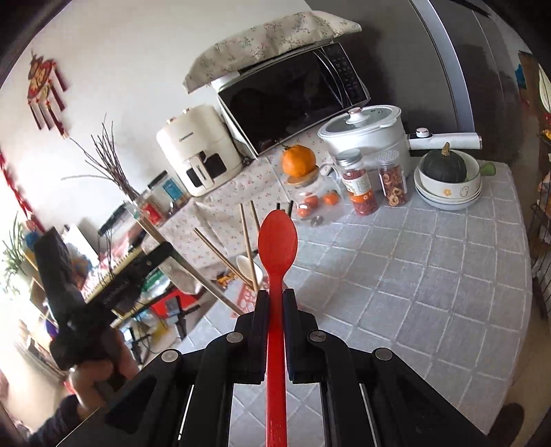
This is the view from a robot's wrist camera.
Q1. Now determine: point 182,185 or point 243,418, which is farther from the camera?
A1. point 182,185

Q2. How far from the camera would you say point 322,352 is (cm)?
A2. approximately 7.0 centimeters

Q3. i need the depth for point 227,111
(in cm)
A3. approximately 53.6 centimeters

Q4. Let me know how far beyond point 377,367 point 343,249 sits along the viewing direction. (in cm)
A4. approximately 36.8 centimeters

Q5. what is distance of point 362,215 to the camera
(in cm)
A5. approximately 46.3 centimeters

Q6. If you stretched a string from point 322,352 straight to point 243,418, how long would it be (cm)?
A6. approximately 32.3 centimeters

